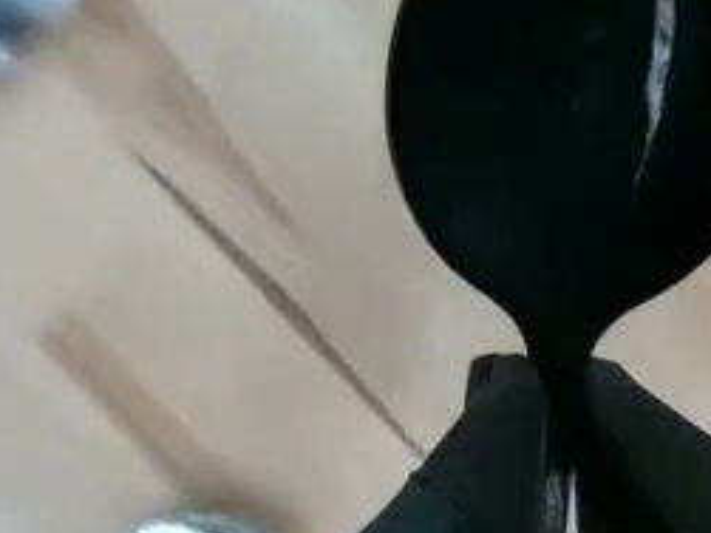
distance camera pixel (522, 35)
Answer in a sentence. Pixel (522, 35) is at a depth of 3.6 inches.
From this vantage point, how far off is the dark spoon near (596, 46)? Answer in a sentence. From where the picture was taken, the dark spoon near (596, 46) is about 3.5 inches away.
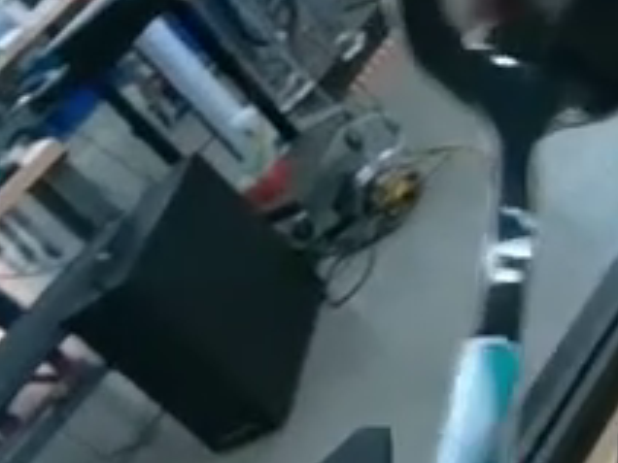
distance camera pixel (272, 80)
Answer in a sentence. Pixel (272, 80) is at a depth of 143.2 inches.
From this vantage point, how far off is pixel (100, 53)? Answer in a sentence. From where the picture was taken, pixel (100, 53) is about 126.6 inches away.
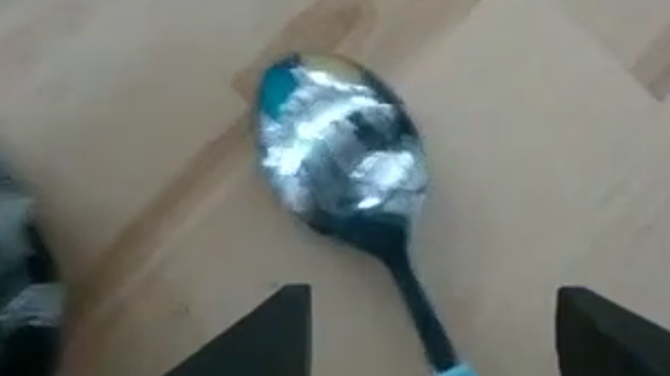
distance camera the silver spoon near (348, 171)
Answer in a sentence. The silver spoon near (348, 171) is at a depth of 5.4 inches.
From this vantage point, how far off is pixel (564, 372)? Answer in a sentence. From where the picture was taken, pixel (564, 372) is about 3.9 inches away.
